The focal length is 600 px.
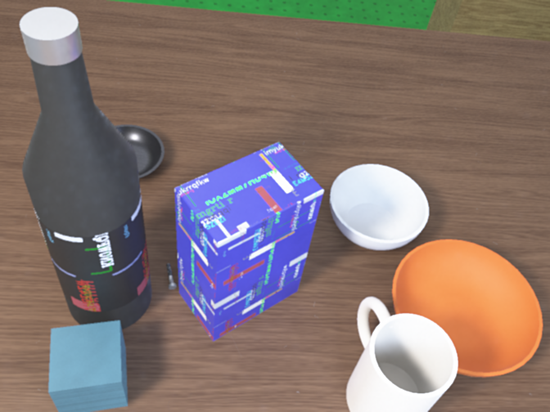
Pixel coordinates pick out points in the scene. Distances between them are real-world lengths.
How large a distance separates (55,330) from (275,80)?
43.8cm

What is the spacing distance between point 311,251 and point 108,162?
28.0cm

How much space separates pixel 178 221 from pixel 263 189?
75 millimetres

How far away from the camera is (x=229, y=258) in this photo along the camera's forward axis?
452mm

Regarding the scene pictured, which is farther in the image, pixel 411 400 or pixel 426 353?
pixel 426 353

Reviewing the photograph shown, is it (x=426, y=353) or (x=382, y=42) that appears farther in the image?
(x=382, y=42)

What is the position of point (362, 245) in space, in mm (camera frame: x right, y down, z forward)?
(90, 40, 603)

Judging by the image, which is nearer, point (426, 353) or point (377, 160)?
point (426, 353)

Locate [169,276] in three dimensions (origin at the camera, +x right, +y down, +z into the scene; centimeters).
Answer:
(-10.2, 6.9, 58.1)

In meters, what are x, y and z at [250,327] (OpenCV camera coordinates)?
(-0.023, 0.114, 0.562)

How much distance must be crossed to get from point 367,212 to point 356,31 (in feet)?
1.119

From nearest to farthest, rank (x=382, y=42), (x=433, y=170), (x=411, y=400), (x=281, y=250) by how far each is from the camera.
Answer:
(x=411, y=400), (x=281, y=250), (x=433, y=170), (x=382, y=42)

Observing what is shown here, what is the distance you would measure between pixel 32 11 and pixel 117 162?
0.353ft

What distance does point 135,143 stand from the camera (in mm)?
683

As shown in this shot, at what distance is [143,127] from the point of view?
2.235 ft

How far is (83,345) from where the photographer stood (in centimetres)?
48.0

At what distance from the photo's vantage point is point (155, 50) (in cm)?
79.6

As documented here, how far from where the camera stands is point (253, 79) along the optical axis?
781 millimetres

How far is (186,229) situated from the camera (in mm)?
472

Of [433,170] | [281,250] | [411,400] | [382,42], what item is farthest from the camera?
[382,42]

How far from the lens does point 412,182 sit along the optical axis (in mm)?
639

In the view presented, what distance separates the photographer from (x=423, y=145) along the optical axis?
0.739m

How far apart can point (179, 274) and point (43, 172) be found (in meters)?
0.187
